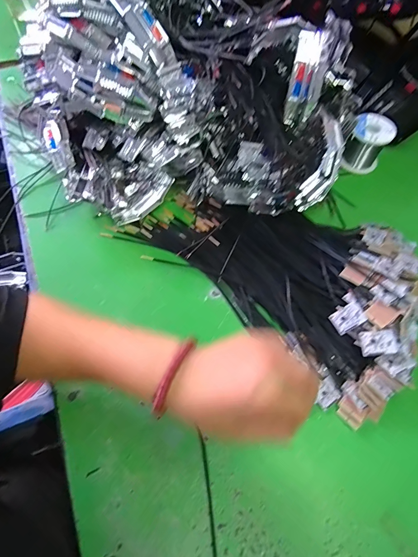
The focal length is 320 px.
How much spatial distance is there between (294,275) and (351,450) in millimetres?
201

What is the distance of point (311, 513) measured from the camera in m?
0.313

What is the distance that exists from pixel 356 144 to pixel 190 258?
12.48 inches

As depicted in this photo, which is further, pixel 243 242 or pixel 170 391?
pixel 243 242

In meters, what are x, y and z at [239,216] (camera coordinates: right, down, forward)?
(0.042, -0.084, 0.442)

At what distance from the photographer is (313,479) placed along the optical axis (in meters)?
0.325

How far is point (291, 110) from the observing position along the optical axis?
41.0cm

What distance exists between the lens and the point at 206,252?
0.431m

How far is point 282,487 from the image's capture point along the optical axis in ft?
1.051

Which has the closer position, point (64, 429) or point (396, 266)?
point (64, 429)

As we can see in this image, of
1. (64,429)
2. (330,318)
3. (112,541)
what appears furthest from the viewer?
(330,318)

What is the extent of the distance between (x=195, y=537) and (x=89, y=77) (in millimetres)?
499

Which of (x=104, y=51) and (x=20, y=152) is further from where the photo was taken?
(x=20, y=152)

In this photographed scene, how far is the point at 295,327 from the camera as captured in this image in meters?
0.386

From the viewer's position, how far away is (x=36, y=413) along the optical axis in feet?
1.261

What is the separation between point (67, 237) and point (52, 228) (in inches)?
1.24

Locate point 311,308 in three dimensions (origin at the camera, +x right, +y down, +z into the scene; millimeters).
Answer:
(123, 36, 390)

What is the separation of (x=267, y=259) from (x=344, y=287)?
98mm

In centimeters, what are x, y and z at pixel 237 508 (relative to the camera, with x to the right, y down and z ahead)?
(2.7, 22.2, 31.3)

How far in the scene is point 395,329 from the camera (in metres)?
0.353

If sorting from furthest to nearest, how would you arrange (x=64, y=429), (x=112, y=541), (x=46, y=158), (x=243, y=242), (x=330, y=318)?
(x=46, y=158), (x=243, y=242), (x=330, y=318), (x=64, y=429), (x=112, y=541)

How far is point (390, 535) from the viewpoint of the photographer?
30.9cm

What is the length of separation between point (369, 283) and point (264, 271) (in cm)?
12.2
